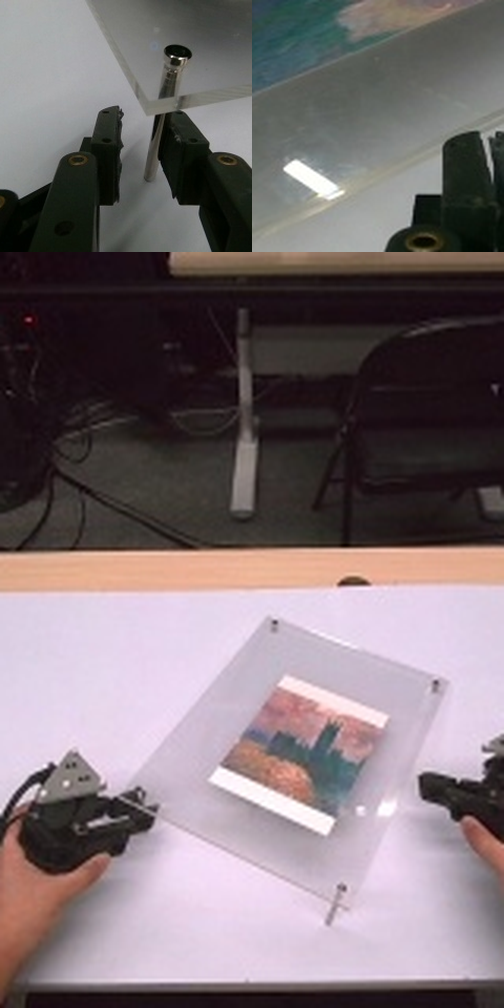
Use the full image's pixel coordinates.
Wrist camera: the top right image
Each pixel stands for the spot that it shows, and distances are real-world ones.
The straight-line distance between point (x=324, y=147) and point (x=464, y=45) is 78 millimetres.
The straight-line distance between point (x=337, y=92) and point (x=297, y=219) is 65 millimetres.
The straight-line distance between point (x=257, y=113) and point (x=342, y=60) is 47 millimetres.
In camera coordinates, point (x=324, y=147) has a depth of 197 millimetres.
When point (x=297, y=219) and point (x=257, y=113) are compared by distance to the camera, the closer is point (x=297, y=219).
